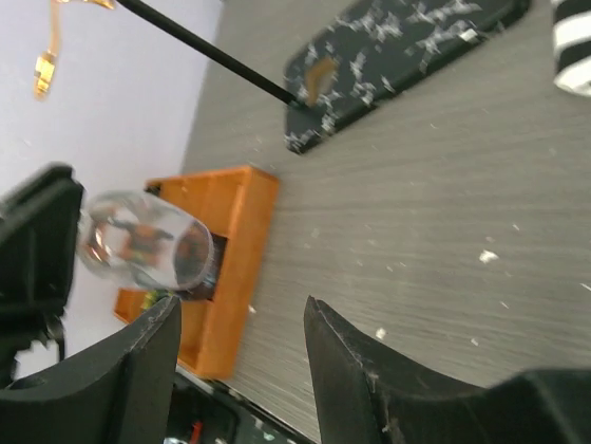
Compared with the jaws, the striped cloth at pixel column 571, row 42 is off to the right.
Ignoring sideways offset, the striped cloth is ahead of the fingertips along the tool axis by 203 millimetres.
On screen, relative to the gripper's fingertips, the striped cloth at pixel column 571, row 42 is higher.
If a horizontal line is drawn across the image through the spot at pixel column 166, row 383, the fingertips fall above it.
